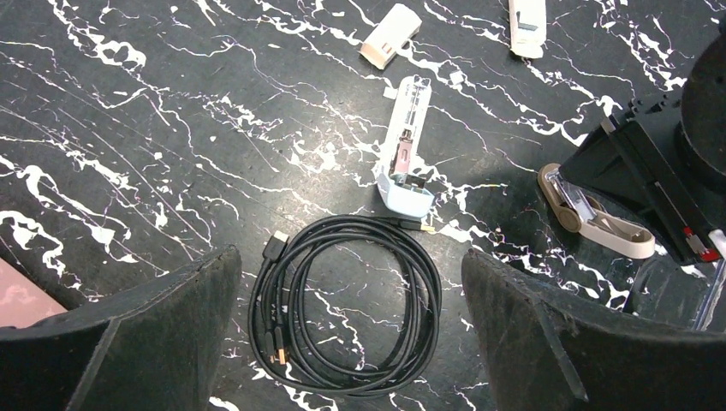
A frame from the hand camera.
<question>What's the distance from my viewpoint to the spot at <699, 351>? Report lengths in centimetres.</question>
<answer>4.7 centimetres</answer>
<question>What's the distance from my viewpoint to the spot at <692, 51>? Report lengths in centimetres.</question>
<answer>38.9 centimetres</answer>
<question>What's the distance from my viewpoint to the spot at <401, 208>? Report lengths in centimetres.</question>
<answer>22.5 centimetres</answer>
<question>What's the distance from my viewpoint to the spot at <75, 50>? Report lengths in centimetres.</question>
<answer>32.1 centimetres</answer>
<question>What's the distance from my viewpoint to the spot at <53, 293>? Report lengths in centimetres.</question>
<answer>30.0 centimetres</answer>
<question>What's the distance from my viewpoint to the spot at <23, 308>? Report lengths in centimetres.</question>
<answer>28.7 centimetres</answer>
